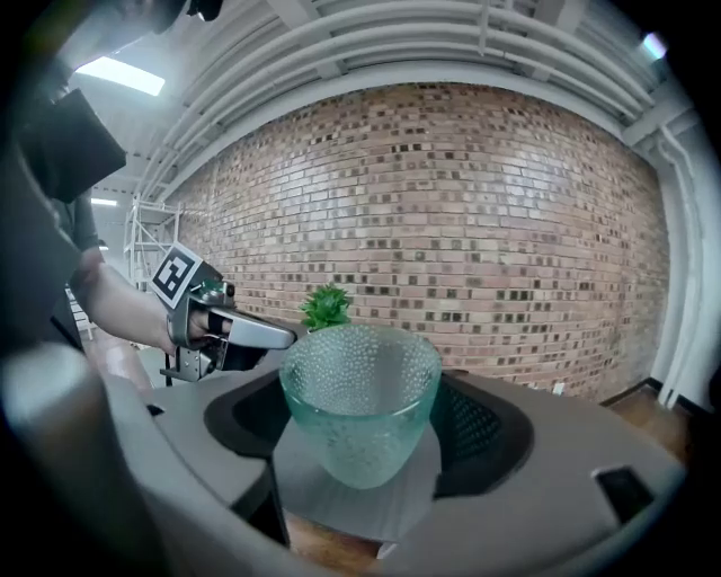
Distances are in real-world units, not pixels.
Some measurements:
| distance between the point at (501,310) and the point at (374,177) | 96.0cm. |
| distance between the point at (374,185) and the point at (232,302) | 86.3cm. |
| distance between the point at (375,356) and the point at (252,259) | 129.6cm. |
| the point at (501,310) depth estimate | 71.2cm. |
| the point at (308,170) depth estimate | 92.5cm. |
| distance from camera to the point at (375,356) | 9.5cm. |
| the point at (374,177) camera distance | 82.5cm. |
